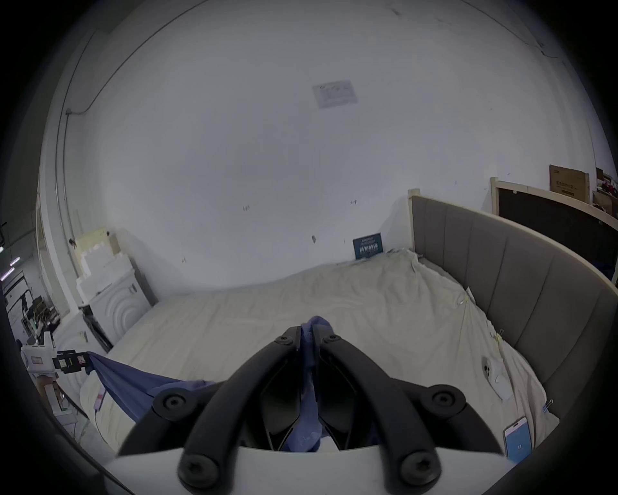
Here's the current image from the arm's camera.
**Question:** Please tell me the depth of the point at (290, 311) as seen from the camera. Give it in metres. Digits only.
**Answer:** 0.756

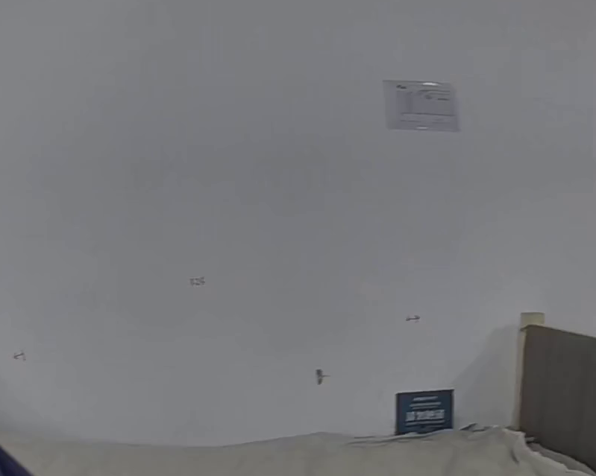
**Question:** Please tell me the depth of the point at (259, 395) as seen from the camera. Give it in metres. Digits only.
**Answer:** 1.132

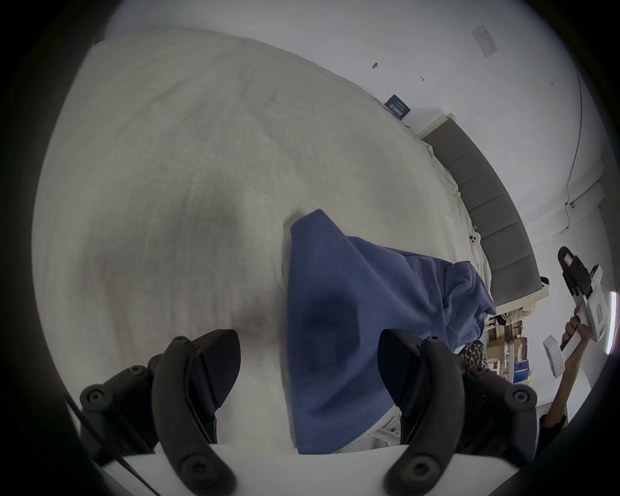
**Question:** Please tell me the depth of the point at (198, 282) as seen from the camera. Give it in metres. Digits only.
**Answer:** 0.093

